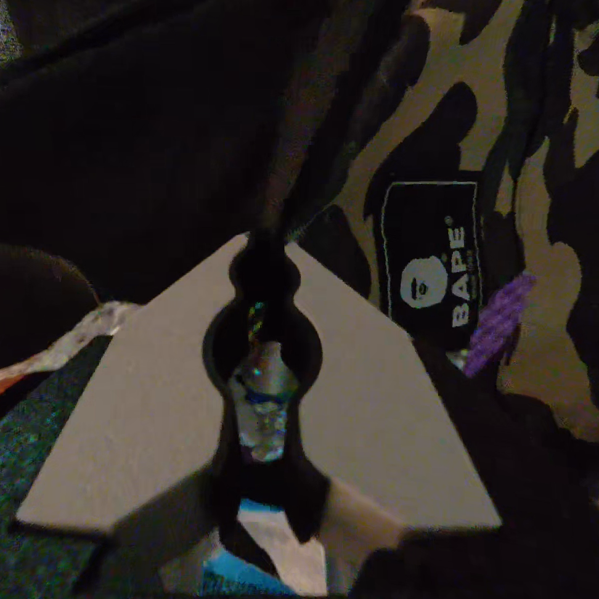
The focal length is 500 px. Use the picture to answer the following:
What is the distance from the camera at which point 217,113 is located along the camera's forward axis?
0.164 metres

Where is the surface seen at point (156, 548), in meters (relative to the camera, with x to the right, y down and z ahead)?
(-0.020, 0.033, 0.065)

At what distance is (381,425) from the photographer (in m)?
0.080

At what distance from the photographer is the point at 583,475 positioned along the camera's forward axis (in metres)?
0.250

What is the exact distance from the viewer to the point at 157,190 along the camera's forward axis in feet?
0.493

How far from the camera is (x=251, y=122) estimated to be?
0.164 metres

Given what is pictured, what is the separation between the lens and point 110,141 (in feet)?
0.498

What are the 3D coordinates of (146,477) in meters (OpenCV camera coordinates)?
(-0.022, 0.025, 0.069)

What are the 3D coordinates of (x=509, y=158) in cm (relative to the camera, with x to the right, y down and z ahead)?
(9.2, -6.3, 23.0)

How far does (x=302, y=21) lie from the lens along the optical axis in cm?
20.2

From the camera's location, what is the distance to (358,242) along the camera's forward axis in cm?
18.0

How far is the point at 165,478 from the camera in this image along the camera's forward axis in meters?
0.068
